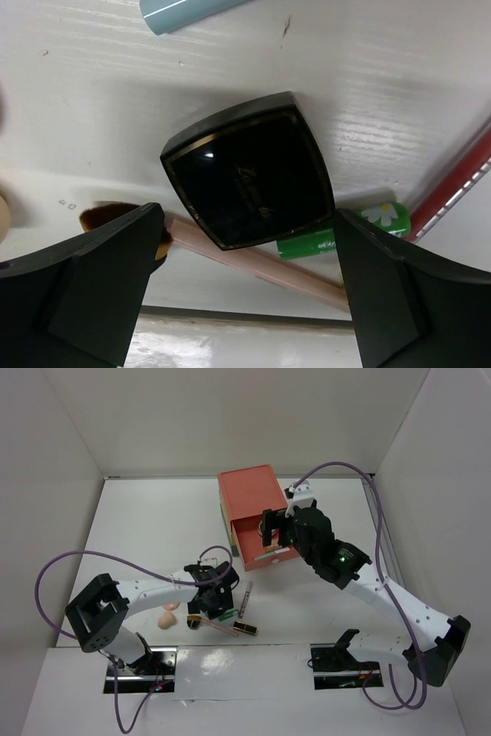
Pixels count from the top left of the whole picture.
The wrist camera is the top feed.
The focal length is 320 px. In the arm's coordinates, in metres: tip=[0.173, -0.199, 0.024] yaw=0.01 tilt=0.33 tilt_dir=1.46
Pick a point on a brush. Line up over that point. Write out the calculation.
Brush: pixel (259, 264)
Spot straight below the gripper: (246, 212)
Error right in the image ≈ 0.007 m
Error up in the image ≈ -0.046 m
Image right, in the arm's axes = (cos(yaw), sin(yaw)) = (cos(0.01), sin(0.01)) = (1.000, 0.010)
Image up, in the arm's axes = (-sin(yaw), cos(yaw)) = (-0.010, 1.000)
Move = error right × image right + error up × image up = 0.007 × (1.000, 0.010) + (-0.046) × (-0.010, 1.000) = (0.007, -0.046) m
Target = tip + move = (0.173, -0.199) + (0.007, -0.046) = (0.180, -0.245) m
Distance to move = √(0.007² + (-0.046)²) = 0.047 m
Lined up before the move (within 0.02 m)? 0.047 ≥ 0.02, so no
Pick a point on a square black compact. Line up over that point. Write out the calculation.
Square black compact: pixel (251, 182)
Spot straight below the gripper: (246, 212)
Error right in the image ≈ 0.002 m
Error up in the image ≈ 0.018 m
Image right, in the arm's axes = (cos(yaw), sin(yaw)) = (cos(0.01), sin(0.01)) = (1.000, 0.010)
Image up, in the arm's axes = (-sin(yaw), cos(yaw)) = (-0.010, 1.000)
Move = error right × image right + error up × image up = 0.002 × (1.000, 0.010) + 0.018 × (-0.010, 1.000) = (0.002, 0.018) m
Target = tip + move = (0.173, -0.199) + (0.002, 0.018) = (0.175, -0.181) m
Distance to move = √(0.002² + 0.018²) = 0.018 m
Lined up before the move (within 0.02 m)? 0.018 < 0.02, so yes
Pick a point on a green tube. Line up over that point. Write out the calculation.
Green tube: pixel (317, 242)
Spot straight below the gripper: (246, 212)
Error right in the image ≈ 0.036 m
Error up in the image ≈ -0.020 m
Image right, in the arm's axes = (cos(yaw), sin(yaw)) = (cos(0.01), sin(0.01)) = (1.000, 0.010)
Image up, in the arm's axes = (-sin(yaw), cos(yaw)) = (-0.010, 1.000)
Move = error right × image right + error up × image up = 0.036 × (1.000, 0.010) + (-0.020) × (-0.010, 1.000) = (0.036, -0.020) m
Target = tip + move = (0.173, -0.199) + (0.036, -0.020) = (0.209, -0.219) m
Distance to move = √(0.036² + (-0.020)²) = 0.041 m
Lined up before the move (within 0.02 m)? 0.041 ≥ 0.02, so no
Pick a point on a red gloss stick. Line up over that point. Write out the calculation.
Red gloss stick: pixel (469, 174)
Spot straight below the gripper: (246, 212)
Error right in the image ≈ 0.105 m
Error up in the image ≈ 0.016 m
Image right, in the arm's axes = (cos(yaw), sin(yaw)) = (cos(0.01), sin(0.01)) = (1.000, 0.010)
Image up, in the arm's axes = (-sin(yaw), cos(yaw)) = (-0.010, 1.000)
Move = error right × image right + error up × image up = 0.105 × (1.000, 0.010) + 0.016 × (-0.010, 1.000) = (0.105, 0.017) m
Target = tip + move = (0.173, -0.199) + (0.105, 0.017) = (0.278, -0.182) m
Distance to move = √(0.105² + 0.017²) = 0.106 m
Lined up before the move (within 0.02 m)? 0.106 ≥ 0.02, so no
